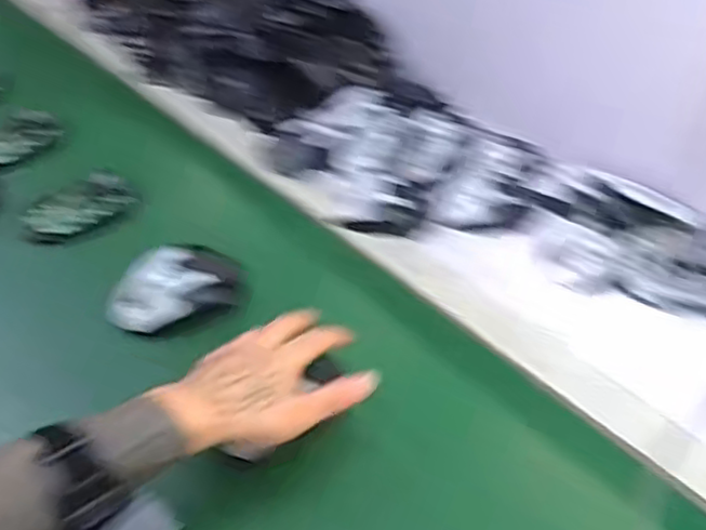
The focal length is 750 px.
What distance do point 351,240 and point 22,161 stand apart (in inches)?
14.56

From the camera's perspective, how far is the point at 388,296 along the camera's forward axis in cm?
68.6

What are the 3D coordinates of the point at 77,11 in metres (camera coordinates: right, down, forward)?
(-0.423, -0.387, 1.157)

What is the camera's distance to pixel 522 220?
803 mm

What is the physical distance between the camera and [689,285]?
28.58 inches

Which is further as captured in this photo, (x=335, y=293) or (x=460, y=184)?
(x=460, y=184)

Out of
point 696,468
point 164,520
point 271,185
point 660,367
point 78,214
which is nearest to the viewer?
point 164,520

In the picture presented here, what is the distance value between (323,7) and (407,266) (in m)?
0.50

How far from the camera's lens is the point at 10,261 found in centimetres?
72.9

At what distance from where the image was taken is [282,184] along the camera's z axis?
81.5 centimetres

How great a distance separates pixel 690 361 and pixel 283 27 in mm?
617

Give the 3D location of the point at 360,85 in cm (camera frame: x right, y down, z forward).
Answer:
(0.9, -22.4, 95.6)

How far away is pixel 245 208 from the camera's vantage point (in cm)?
77.8

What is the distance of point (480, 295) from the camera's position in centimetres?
70.7

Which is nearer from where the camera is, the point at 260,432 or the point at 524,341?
the point at 260,432

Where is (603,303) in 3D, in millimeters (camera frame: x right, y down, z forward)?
(239, 37, 721)

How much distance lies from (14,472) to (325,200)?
46.9cm

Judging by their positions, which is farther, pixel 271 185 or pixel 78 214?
pixel 271 185

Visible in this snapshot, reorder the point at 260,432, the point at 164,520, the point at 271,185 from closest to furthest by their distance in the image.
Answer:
the point at 164,520
the point at 260,432
the point at 271,185

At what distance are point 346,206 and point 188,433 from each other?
0.39 meters

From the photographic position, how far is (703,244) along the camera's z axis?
0.74 metres

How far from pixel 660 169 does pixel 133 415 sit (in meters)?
0.62

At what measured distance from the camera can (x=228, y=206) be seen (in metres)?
0.78
